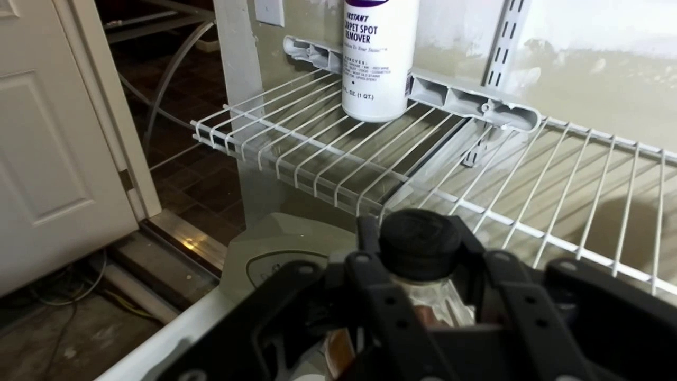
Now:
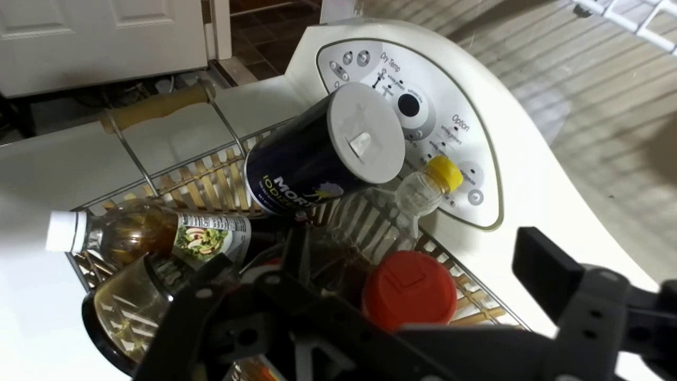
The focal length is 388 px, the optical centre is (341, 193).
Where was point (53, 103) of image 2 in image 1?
out of view
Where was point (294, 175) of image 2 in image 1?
out of view
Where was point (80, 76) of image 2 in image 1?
[1, 286]
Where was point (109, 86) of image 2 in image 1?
[36, 282]
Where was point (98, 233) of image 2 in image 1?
out of view
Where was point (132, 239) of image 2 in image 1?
out of view
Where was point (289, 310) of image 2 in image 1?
on the gripper
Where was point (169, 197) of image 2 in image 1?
out of view
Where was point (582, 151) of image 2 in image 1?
hidden
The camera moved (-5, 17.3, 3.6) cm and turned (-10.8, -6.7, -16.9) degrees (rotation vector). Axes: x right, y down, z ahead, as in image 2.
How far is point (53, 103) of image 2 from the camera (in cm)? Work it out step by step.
Match in image 1: out of view, so can't triangulate
Depth by eye ≈ 169.5 cm
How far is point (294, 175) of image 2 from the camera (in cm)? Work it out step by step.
Match in image 1: out of view, so can't triangulate
Depth by eye ≈ 32.7 cm
